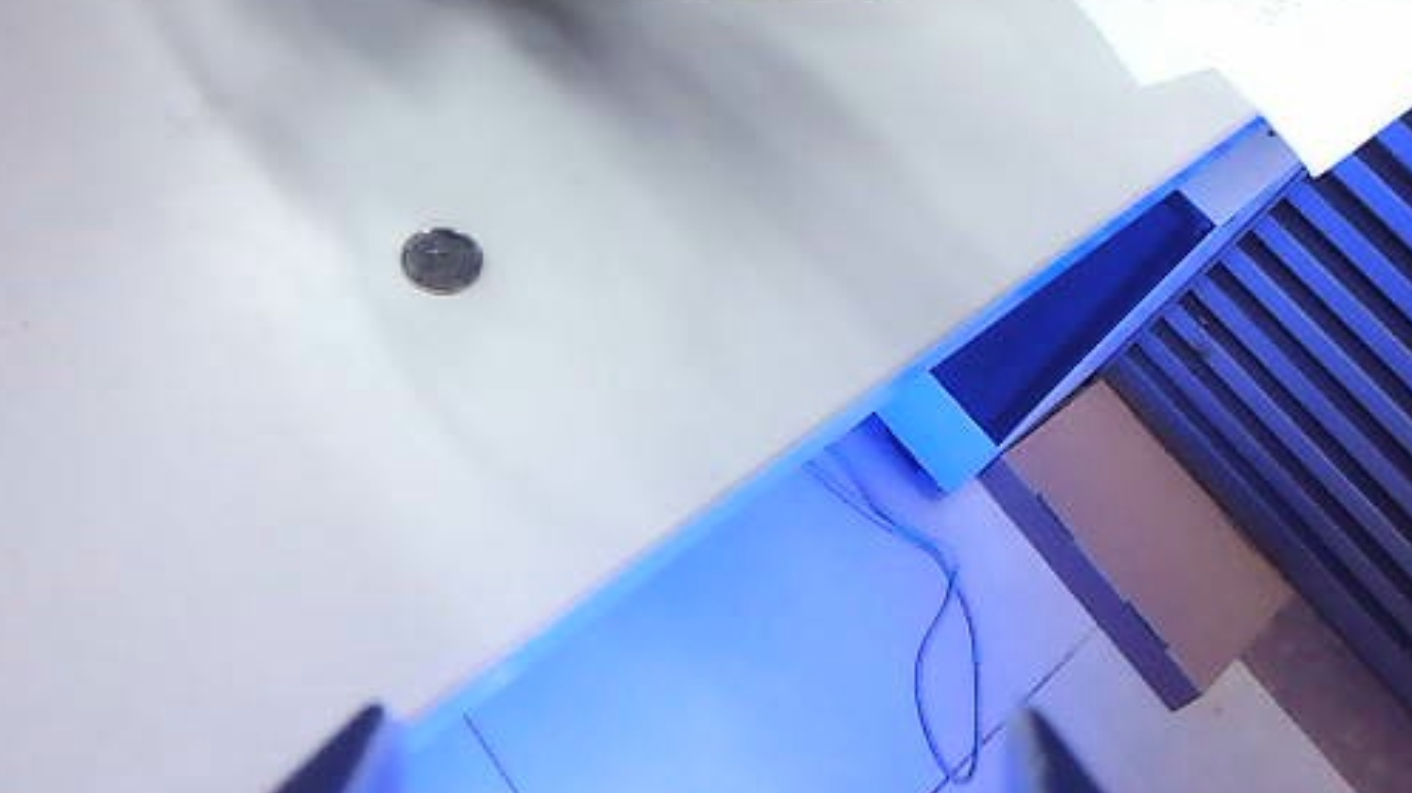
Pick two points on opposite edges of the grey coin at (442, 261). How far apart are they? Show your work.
Real span ≈ 1.9 cm
Opposite edges: (402, 261), (484, 261)
Apparent span = 484 - 402 = 82 px
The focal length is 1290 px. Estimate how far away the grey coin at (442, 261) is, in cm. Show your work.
Depth = focal length × real span / apparent span = 1290 × 1.9 / 82 = 29.9 cm
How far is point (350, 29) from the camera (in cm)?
34.1
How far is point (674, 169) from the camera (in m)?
0.351
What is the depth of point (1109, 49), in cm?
45.2
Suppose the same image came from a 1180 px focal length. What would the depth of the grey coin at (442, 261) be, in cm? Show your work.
Depth = focal length × real span / apparent span = 1180 × 1.9 / 82 = 27.3 cm
